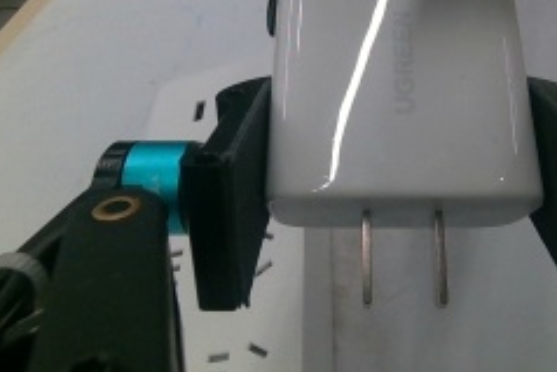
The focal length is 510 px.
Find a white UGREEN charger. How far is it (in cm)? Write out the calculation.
Pixel: (401, 136)
Edge pixels: (272, 91), (525, 91)
Span in pixels = 525 − 272 = 253 px
Actual span ≈ 4.2 cm
Depth = focal length × actual span / span in pixels = 510 × 4.2 / 253 = 8.5 cm
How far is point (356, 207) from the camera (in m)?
0.078
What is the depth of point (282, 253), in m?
0.188
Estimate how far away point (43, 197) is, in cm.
29.6
